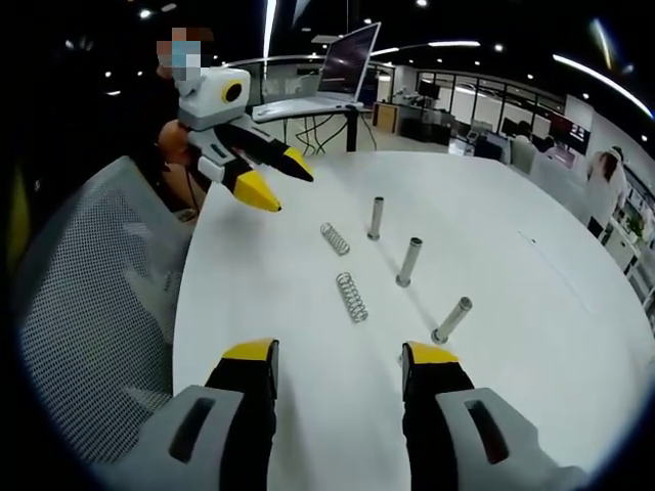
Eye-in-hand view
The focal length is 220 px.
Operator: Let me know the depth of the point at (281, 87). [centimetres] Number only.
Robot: 450.8
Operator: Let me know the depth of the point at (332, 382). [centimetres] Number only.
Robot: 14.8
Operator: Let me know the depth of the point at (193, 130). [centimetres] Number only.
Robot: 16.6
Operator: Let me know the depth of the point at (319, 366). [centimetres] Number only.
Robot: 15.8
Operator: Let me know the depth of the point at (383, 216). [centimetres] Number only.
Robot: 32.8
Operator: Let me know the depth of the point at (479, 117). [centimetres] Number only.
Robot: 385.2
